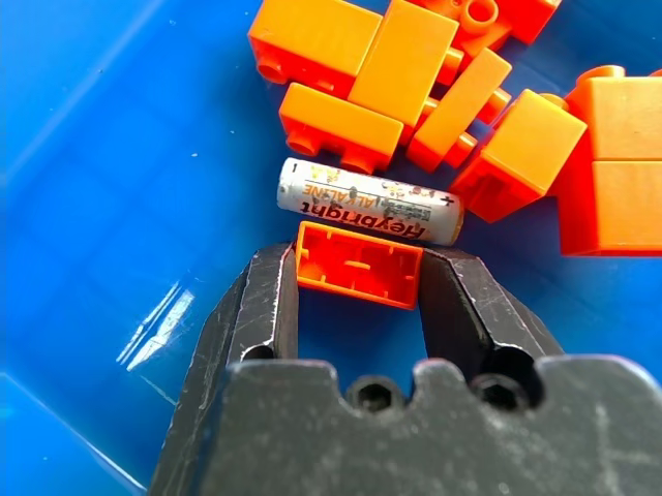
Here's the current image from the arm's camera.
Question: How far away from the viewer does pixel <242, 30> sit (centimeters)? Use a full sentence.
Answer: The depth of pixel <242, 30> is 12.3 cm.

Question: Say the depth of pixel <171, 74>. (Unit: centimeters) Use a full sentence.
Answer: The camera is separated from pixel <171, 74> by 12.1 cm.

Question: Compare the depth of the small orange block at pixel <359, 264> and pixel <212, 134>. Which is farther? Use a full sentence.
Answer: From the camera's viewpoint, the farther of the small orange block at pixel <359, 264> and pixel <212, 134> is pixel <212, 134>.

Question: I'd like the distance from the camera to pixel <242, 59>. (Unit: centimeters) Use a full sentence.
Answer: The estimated depth of pixel <242, 59> from the camera is 12.1 cm.

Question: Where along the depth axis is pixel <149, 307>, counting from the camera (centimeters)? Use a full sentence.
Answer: The distance from the camera to pixel <149, 307> is 11.1 cm.

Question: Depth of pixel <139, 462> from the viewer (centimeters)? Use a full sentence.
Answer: In camera coordinates, pixel <139, 462> has a depth of 10.4 cm.

